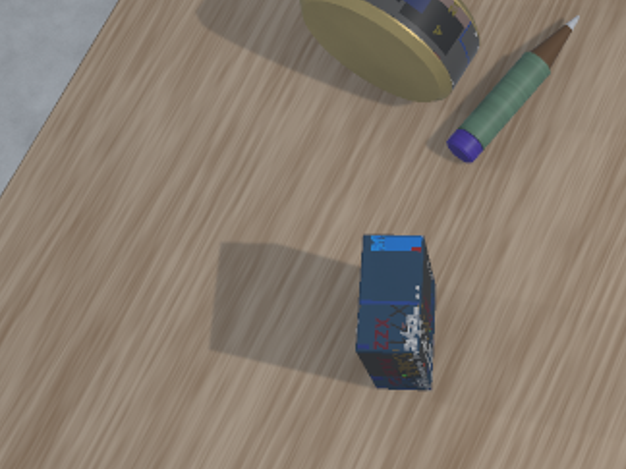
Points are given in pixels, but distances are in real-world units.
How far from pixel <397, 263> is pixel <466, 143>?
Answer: 10.5 cm
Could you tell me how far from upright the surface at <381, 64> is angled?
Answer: 0 degrees
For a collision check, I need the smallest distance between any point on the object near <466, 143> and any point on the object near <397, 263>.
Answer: 6.3 cm
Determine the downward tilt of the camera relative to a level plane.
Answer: 69 degrees
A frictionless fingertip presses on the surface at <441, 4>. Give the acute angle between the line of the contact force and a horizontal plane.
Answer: 49 degrees
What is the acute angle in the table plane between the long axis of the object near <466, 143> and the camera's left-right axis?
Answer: 48 degrees
